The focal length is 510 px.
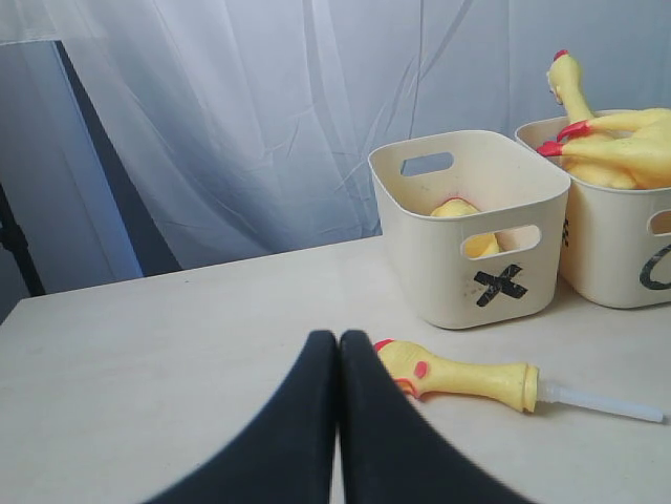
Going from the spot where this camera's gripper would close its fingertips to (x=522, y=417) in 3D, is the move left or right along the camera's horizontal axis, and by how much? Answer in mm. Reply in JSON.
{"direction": "right", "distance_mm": 162}

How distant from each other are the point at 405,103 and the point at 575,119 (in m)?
0.259

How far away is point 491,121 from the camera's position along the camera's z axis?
860 millimetres

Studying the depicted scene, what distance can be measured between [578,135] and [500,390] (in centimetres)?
34.7

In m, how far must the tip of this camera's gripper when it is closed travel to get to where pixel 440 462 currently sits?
0.053

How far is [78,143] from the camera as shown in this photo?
1.008m

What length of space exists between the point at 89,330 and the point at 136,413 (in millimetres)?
195

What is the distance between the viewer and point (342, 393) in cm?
9.6

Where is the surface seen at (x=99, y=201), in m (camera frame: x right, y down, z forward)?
(-0.485, -0.056, 1.074)

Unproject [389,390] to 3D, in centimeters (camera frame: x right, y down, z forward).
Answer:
(1.0, 2.8, 8.9)

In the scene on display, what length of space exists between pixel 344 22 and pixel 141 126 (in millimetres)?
407

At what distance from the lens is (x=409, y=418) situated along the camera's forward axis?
0.080 meters

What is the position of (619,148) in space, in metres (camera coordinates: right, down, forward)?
(0.296, -0.083, 0.542)

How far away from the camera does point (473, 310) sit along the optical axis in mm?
543

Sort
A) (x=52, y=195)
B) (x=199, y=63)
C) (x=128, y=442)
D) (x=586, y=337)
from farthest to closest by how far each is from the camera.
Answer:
(x=52, y=195) → (x=199, y=63) → (x=586, y=337) → (x=128, y=442)

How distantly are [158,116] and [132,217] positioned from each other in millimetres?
274

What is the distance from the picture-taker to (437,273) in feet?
1.721

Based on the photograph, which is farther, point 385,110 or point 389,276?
point 385,110

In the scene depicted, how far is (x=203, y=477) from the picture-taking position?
0.208 feet

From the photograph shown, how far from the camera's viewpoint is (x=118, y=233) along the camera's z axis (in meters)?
1.110

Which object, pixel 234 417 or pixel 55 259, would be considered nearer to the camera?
pixel 234 417

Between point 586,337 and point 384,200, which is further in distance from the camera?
point 384,200

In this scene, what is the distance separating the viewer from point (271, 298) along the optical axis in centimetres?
67.1

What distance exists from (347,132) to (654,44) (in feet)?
1.646

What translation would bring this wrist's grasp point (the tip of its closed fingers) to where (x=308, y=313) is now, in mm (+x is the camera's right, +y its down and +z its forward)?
(-33, 72, 512)

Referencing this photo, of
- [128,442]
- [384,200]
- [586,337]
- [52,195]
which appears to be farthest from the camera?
[52,195]

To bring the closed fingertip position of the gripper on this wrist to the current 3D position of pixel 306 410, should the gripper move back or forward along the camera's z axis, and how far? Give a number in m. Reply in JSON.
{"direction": "back", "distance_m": 0.038}
